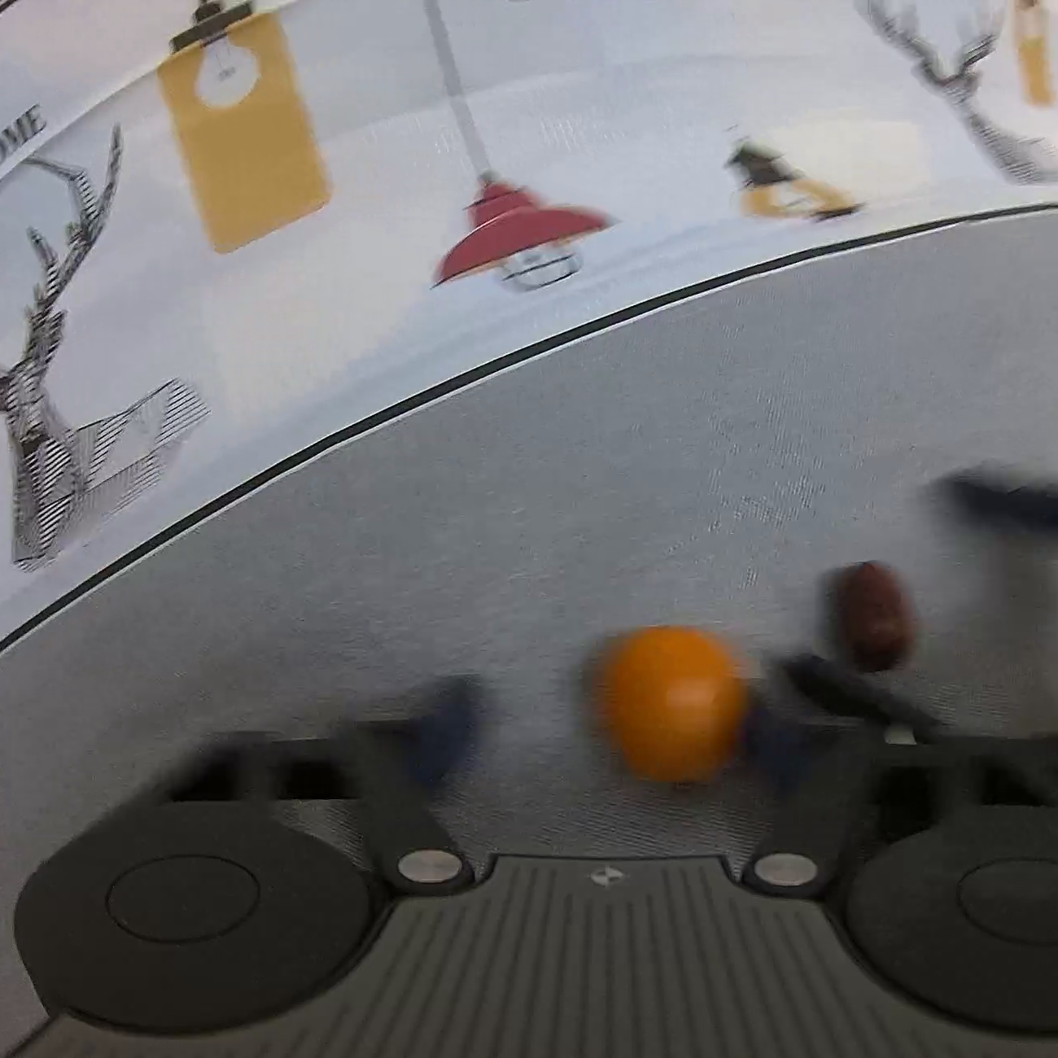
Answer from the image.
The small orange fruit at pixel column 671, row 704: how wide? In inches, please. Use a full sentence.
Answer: The small orange fruit at pixel column 671, row 704 is roughly 1.5 inches across.
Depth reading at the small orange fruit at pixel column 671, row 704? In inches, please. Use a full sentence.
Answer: The camera sees the small orange fruit at pixel column 671, row 704 at a depth of 5.3 inches.
